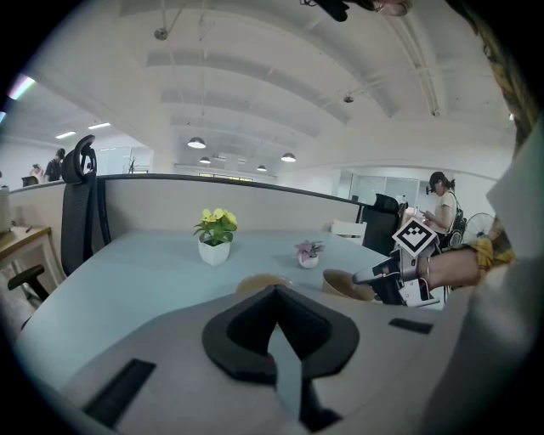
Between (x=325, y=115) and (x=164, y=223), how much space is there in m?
4.697

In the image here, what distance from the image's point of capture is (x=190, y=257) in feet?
1.126

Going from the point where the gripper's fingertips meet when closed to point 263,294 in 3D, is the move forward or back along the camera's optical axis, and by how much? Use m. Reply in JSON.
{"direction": "back", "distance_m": 0.019}

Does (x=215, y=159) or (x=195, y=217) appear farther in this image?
(x=215, y=159)

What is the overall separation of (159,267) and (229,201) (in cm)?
41.2

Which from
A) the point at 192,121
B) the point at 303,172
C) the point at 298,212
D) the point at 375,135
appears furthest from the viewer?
the point at 303,172

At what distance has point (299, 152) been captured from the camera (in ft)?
17.521

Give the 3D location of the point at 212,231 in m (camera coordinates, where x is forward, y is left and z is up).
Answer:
(0.307, 0.156, -0.030)

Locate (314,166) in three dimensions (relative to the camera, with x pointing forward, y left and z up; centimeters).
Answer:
(472.0, -161.0, 213.3)

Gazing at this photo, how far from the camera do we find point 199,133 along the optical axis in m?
3.905

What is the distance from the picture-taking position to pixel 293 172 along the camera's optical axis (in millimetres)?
5454

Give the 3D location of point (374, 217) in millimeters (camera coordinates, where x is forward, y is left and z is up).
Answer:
(1094, -1004, 29)

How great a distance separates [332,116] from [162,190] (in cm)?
461.5

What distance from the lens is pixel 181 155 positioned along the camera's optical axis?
14.887ft

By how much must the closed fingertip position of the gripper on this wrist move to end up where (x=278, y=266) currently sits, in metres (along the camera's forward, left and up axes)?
(0.270, -0.005, -0.090)

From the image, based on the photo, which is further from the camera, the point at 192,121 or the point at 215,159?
the point at 215,159

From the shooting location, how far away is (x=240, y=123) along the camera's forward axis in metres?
3.758

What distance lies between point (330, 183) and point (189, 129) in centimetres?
559.2

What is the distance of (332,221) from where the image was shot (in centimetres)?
96.3

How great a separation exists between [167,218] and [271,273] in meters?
0.527

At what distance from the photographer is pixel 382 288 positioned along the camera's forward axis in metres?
0.198

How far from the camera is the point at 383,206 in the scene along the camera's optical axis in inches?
42.85

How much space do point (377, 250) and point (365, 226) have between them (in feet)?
1.268

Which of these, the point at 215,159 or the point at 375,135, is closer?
the point at 375,135

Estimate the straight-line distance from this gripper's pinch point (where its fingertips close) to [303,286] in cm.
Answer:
23.1

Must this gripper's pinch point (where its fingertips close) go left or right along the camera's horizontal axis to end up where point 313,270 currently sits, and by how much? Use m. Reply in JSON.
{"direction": "right", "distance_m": 0.114}

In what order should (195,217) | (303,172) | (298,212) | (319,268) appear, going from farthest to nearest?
(303,172) → (298,212) → (195,217) → (319,268)
